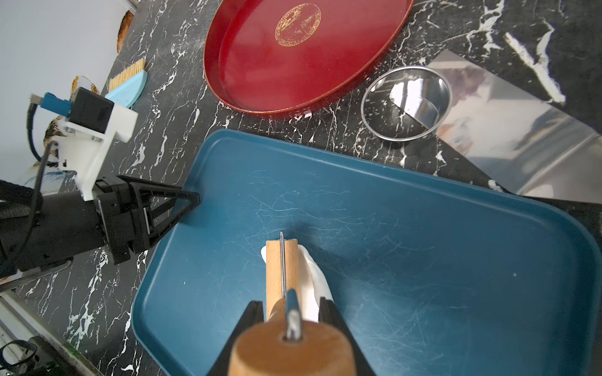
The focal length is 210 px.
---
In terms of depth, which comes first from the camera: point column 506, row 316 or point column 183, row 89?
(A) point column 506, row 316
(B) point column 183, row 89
(A)

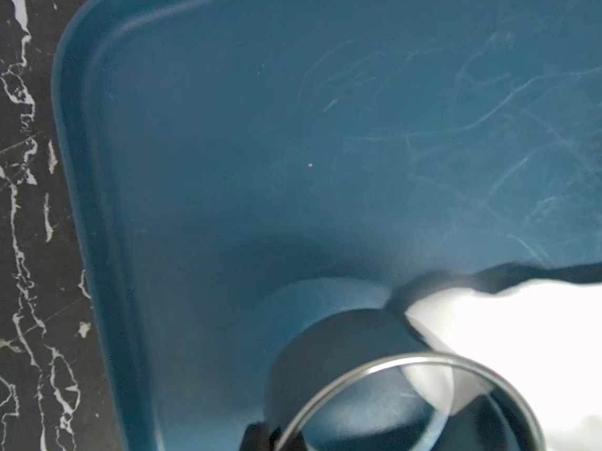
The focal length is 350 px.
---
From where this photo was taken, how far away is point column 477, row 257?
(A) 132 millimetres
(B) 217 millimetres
(A)

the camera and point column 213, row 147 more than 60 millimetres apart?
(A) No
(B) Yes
(B)

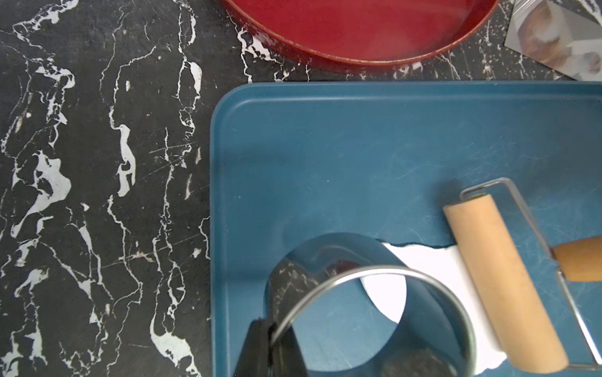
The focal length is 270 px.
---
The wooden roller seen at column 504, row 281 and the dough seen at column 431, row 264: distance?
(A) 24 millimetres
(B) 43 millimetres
(B)

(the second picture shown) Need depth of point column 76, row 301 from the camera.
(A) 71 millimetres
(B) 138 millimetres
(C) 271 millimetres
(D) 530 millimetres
(B)

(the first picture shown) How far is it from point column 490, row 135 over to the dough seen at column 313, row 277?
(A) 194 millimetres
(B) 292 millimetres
(A)

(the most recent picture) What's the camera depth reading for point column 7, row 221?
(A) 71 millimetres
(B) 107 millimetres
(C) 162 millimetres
(C)

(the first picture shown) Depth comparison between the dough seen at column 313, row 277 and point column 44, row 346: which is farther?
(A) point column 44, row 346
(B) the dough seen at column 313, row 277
(A)

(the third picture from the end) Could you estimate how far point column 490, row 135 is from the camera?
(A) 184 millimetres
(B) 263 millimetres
(A)

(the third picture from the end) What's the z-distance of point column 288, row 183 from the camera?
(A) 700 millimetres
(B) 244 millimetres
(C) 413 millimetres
(B)

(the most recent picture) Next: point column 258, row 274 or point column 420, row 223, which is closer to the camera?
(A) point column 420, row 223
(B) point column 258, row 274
(B)

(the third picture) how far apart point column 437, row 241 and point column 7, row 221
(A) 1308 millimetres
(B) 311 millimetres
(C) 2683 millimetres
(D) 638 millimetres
(B)

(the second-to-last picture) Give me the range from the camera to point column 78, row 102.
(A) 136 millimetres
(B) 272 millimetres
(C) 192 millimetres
(A)

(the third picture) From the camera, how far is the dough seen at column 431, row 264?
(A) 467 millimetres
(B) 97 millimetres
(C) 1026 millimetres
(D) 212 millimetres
(D)

